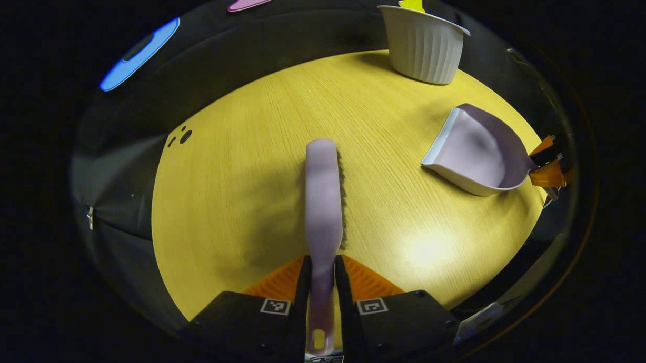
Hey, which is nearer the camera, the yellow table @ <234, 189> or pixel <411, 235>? Pixel <411, 235>
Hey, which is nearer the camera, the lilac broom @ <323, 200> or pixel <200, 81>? The lilac broom @ <323, 200>
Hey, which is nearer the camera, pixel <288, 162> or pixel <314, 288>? Pixel <314, 288>
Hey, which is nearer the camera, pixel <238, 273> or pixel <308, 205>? Pixel <308, 205>
